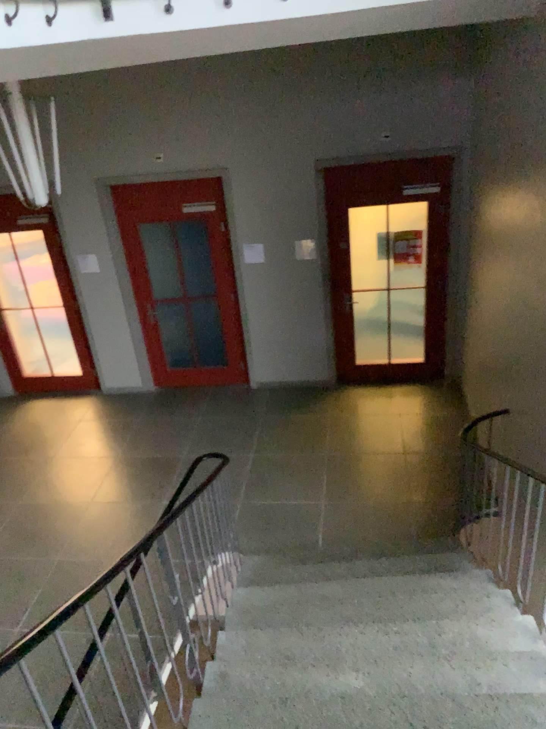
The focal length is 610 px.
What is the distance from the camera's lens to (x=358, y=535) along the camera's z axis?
468cm

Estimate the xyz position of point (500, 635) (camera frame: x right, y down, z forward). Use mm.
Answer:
(1145, 1392, 3043)

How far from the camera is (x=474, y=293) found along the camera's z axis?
15.4 feet

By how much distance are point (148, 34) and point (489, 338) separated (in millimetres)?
3256

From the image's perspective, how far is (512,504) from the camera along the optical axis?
442cm

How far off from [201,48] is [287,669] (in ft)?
9.85

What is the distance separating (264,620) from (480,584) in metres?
1.40

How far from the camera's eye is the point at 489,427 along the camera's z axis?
4.81 meters

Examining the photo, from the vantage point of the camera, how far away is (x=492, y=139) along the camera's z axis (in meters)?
4.16

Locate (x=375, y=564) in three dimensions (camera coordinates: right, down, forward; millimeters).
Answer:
(708, 1415, 4156)

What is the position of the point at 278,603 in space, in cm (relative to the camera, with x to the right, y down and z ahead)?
(4, 143, 353)

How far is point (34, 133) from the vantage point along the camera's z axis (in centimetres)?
379

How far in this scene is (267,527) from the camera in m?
4.90

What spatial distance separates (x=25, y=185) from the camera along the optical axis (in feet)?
13.1

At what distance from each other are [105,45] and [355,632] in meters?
3.13

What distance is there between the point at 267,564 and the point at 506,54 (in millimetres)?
3707

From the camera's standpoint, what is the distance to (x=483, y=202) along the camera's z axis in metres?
4.40
